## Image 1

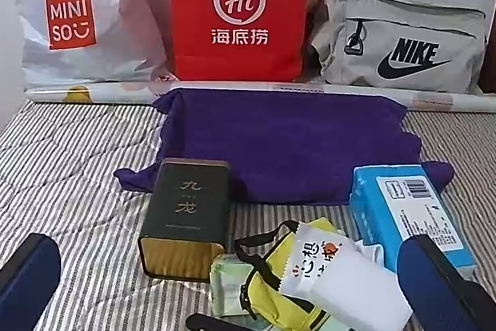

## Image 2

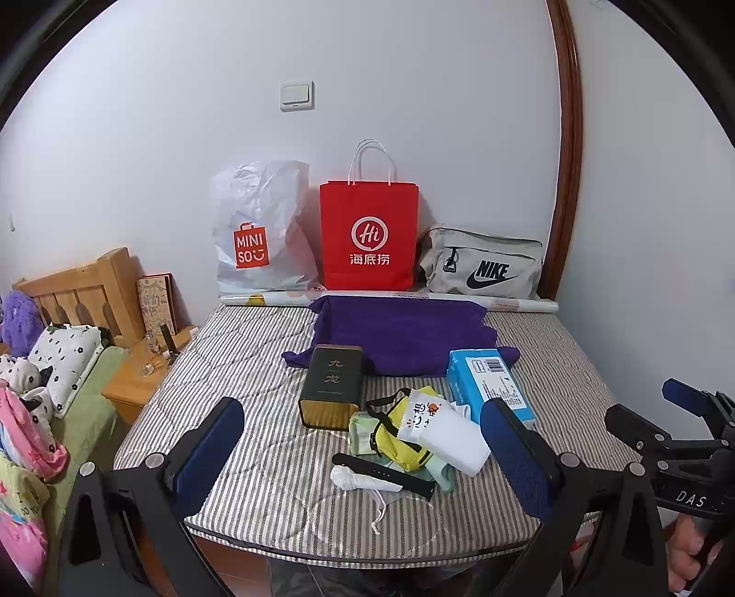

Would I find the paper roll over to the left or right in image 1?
right
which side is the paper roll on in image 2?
right
